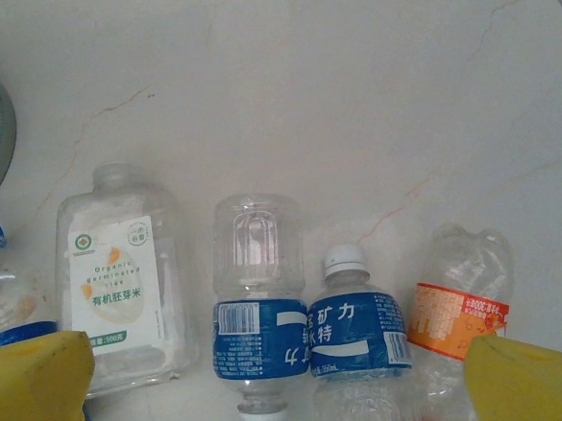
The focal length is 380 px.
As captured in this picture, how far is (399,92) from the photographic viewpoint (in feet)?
1.144

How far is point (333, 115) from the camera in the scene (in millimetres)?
343

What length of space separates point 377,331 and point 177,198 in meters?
0.193

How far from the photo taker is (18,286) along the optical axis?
0.272 metres

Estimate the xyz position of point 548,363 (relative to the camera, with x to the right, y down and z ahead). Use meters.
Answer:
(0.053, 0.031, 0.075)

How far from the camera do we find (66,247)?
256mm

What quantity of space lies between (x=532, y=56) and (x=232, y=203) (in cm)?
31.8

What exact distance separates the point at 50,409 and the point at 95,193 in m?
0.222

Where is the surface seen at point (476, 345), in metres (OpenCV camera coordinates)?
(0.047, 0.033, 0.090)

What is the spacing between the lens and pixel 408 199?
31.6 cm

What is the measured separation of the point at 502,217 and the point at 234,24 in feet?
1.000

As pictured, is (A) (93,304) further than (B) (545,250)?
No

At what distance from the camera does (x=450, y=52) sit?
36.1 centimetres

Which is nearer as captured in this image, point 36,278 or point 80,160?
point 36,278

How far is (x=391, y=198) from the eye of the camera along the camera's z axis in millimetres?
317

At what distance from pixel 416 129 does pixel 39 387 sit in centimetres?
33.0

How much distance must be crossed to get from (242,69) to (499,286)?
11.03 inches

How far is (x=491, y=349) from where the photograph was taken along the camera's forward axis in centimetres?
8.4

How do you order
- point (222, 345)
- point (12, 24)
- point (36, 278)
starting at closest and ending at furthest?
point (222, 345), point (36, 278), point (12, 24)

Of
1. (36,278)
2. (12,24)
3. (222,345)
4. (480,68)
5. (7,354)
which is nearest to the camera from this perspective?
(7,354)

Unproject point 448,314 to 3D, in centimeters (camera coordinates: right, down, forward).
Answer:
(10.5, 6.6, 23.8)

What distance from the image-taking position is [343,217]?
0.313m

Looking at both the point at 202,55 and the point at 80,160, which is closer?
the point at 80,160
